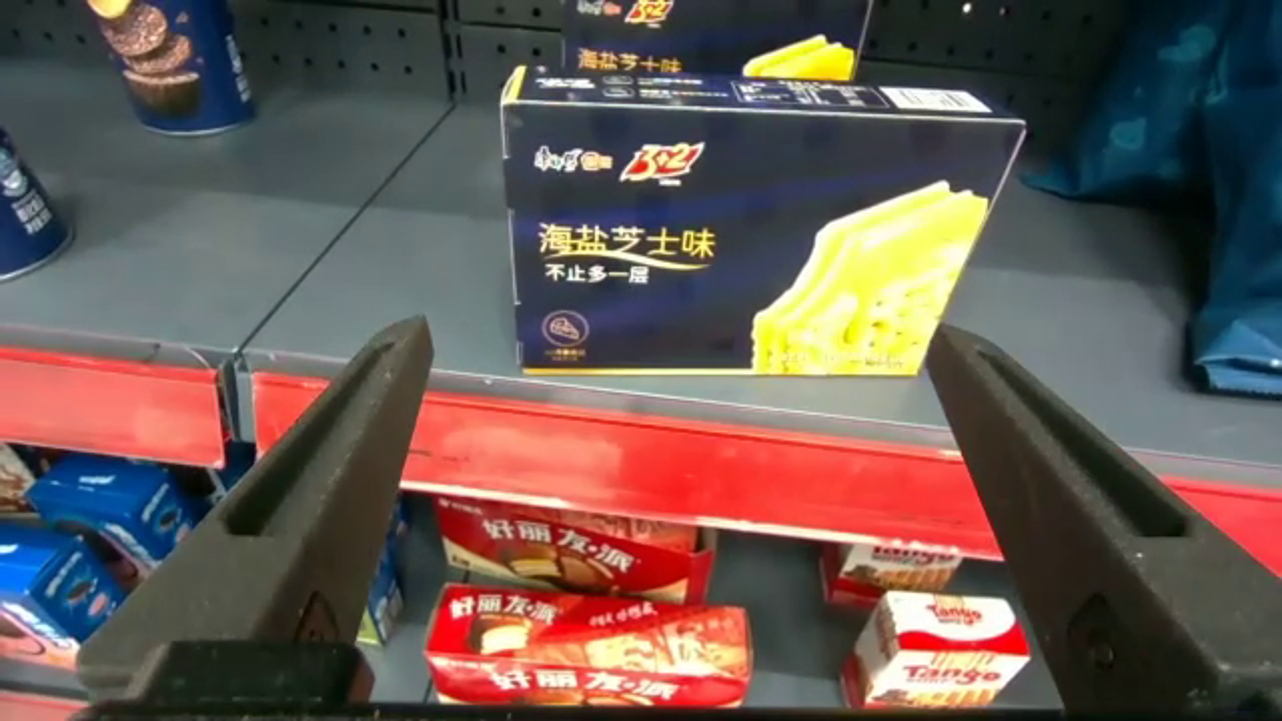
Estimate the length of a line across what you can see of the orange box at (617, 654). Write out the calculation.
Real size ≈ 21.5 cm
Endpoints: (427, 641), (751, 664)
Size in pixels = √((751 - 427)² + (664 - 641)²) = 325 px
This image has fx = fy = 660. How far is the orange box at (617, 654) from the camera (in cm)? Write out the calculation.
Depth = focal length × real size / size in pixels = 660 × 21.5 / 325 = 43.7 cm
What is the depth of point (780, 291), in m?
0.219
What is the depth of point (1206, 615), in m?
0.066
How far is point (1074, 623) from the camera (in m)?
0.082
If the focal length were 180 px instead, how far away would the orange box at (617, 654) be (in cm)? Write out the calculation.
Depth = focal length × real size / size in pixels = 180 × 21.5 / 325 = 11.9 cm
